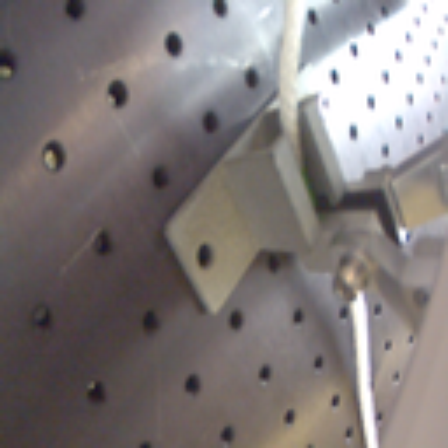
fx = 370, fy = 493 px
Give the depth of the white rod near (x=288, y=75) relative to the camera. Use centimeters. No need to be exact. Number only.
12
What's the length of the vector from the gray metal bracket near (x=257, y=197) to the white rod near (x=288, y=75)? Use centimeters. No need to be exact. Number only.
3
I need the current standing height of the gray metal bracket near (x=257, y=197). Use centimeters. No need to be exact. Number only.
3
